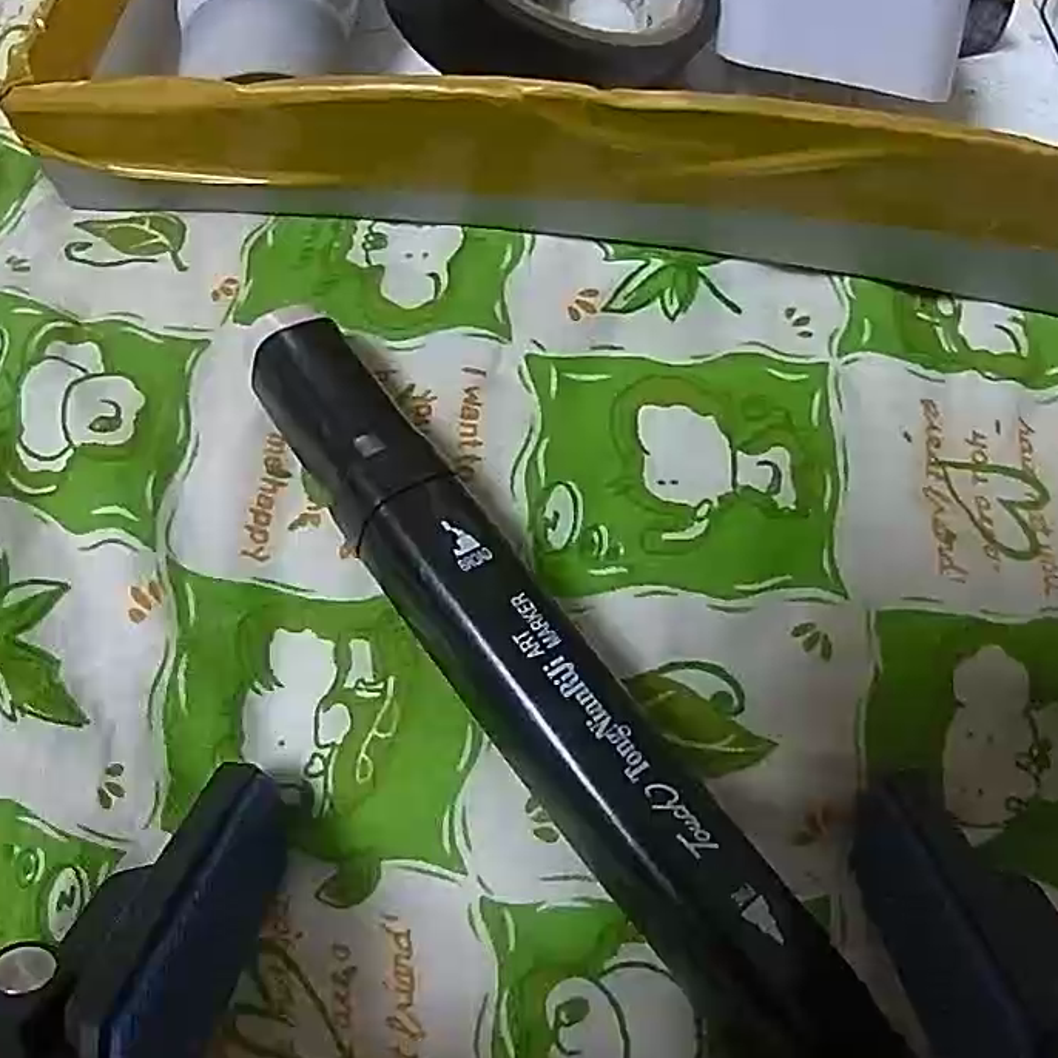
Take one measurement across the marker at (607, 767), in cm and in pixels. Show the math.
Actual size ≈ 1.5 cm
Edges: (550, 813), (655, 729)
Size in the image = √((655 - 550)² + (813 - 729)²) = 134 px
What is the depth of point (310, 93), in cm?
12.1
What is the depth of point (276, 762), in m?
0.113
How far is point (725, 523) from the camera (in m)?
0.129
